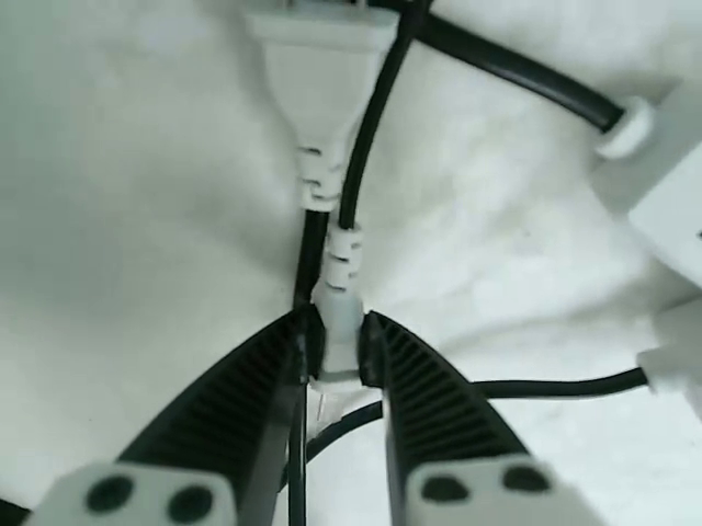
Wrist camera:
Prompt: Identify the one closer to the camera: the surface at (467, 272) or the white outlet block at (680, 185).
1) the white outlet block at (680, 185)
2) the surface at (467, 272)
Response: 1)

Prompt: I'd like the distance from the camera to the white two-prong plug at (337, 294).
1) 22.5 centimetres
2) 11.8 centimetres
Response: 2)

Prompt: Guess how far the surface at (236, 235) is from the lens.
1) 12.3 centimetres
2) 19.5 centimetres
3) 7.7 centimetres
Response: 1)

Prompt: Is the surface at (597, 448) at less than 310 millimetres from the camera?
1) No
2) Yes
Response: 2)

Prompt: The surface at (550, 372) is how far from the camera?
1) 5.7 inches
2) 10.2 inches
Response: 1)

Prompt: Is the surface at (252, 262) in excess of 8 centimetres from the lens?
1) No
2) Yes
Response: 2)

